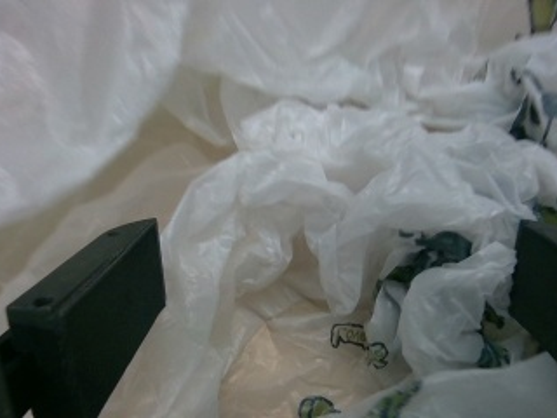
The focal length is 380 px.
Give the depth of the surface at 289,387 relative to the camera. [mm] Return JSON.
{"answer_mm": 123}
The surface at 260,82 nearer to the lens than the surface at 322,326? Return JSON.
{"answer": false}
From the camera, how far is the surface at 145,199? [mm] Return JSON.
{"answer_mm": 171}
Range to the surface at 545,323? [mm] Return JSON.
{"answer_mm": 78}
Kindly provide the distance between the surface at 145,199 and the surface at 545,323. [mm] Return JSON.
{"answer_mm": 152}
